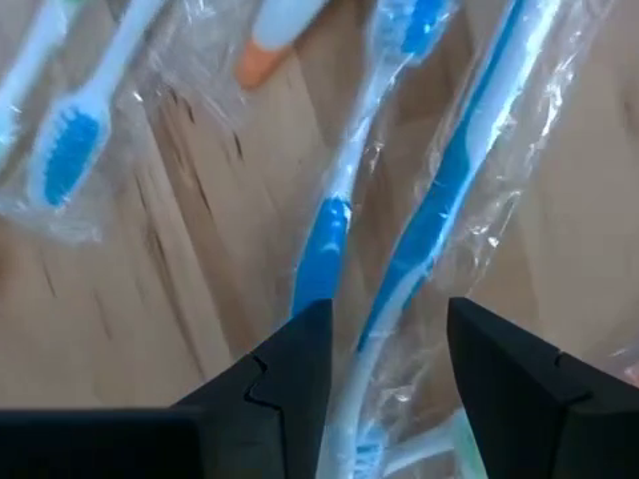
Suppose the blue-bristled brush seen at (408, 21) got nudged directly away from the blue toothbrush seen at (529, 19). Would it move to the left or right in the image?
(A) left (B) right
A

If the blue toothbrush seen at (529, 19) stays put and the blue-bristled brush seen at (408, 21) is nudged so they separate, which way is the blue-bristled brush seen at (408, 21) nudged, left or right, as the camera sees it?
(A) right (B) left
B

